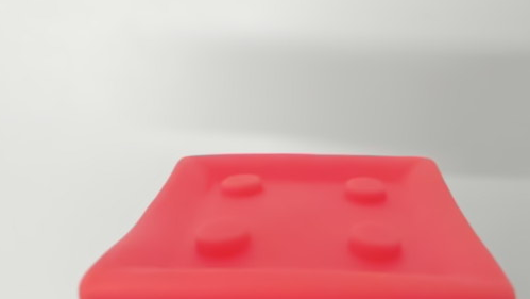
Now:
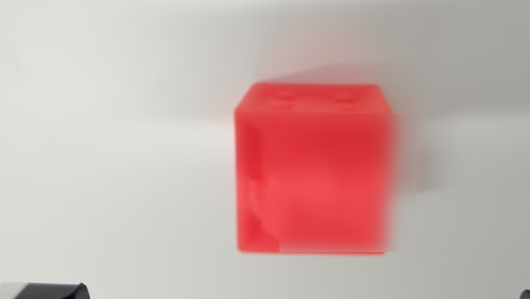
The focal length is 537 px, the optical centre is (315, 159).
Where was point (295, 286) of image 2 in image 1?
hidden
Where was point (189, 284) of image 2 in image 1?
[138, 172]
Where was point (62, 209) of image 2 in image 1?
[18, 75]
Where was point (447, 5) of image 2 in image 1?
out of view
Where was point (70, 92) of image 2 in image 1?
out of view
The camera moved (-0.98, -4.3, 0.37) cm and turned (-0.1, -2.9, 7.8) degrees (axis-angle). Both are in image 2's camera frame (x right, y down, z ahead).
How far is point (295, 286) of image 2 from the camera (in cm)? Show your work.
Same point in image 1: hidden, so can't triangulate
Estimated depth ~ 25.6 cm
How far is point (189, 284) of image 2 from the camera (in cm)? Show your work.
Same point in image 1: (138, 172)
Lens distortion: small
Without the rotation = (138, 172) rotated by (0.1, 2.9, -7.8) degrees = (171, 193)
Shift in y = 193 - 284 = -91 px
Pixels from centre = 193 - 159 = 34 px
Depth = (focal length * move down - pixels from centre * move ahead) / shift = (537 * (-4.3) - 34 * 0.37) / (-91) = (-2309.1 - 12.58) / (-91) = -2321.68 / (-91) = 25.5 cm
